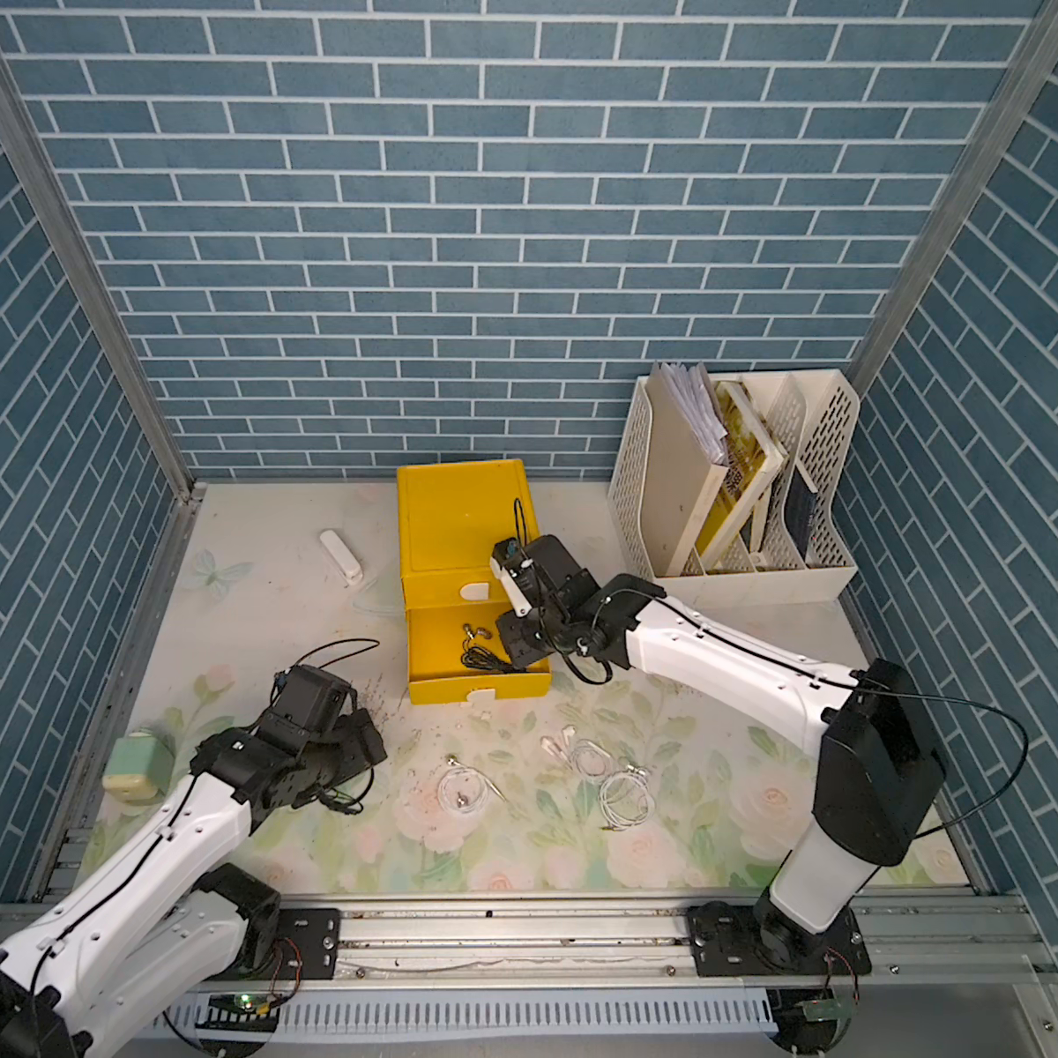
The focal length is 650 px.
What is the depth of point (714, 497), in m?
0.865
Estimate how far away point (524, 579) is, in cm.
67.9
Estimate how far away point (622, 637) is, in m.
0.592
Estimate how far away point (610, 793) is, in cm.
85.8
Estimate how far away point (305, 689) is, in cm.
63.7
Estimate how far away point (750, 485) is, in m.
0.930
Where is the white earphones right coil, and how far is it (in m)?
(625, 799), 0.856 m
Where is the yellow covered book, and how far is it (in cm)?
(753, 462), 91.7 cm
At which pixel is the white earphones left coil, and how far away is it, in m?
(461, 787), 0.869 m
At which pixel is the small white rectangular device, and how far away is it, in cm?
(346, 559), 108.4 cm
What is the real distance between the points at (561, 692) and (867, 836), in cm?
51.5
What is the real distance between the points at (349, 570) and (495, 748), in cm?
37.2
